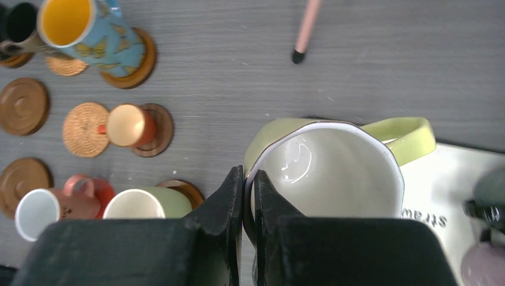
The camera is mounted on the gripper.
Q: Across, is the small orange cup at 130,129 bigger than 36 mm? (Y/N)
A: Y
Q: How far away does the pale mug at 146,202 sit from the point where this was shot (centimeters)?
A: Around 31.9 cm.
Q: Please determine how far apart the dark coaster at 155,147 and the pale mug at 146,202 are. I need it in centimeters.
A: About 12.0 cm.
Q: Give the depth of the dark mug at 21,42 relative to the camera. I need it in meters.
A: 0.392 m, roughly.
